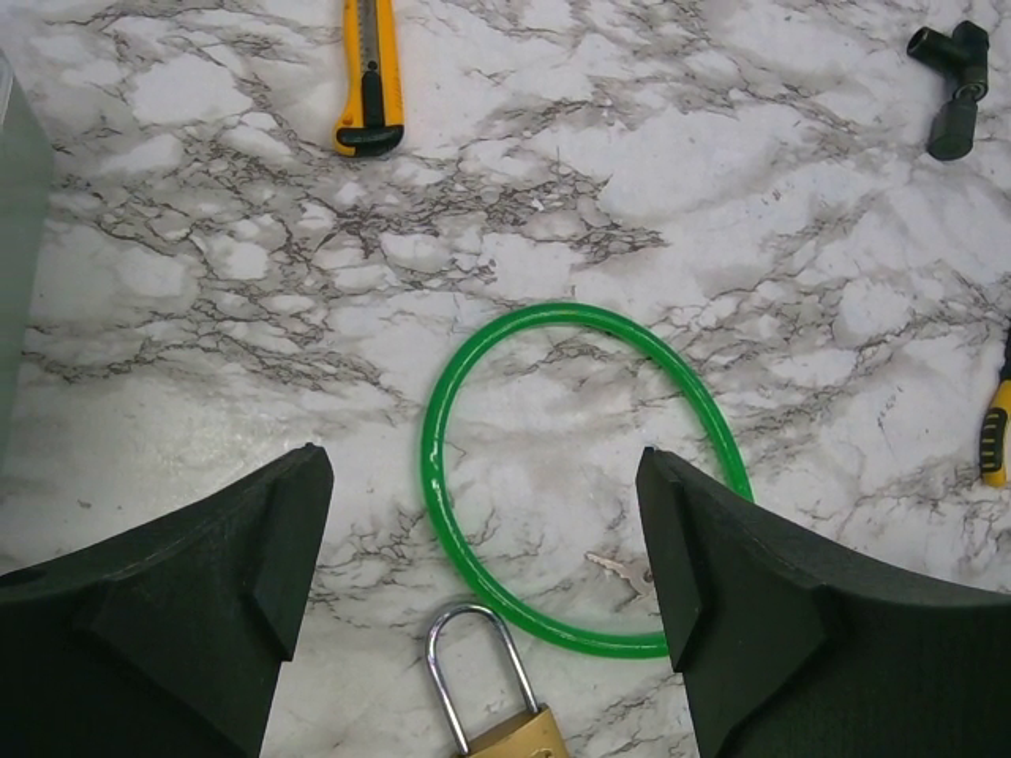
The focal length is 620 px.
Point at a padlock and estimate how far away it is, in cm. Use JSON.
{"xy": [528, 735], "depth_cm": 31.5}
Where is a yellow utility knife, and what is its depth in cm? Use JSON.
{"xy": [370, 127], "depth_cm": 34.1}
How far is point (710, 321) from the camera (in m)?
0.407
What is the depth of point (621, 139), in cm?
40.9
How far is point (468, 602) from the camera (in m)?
0.326
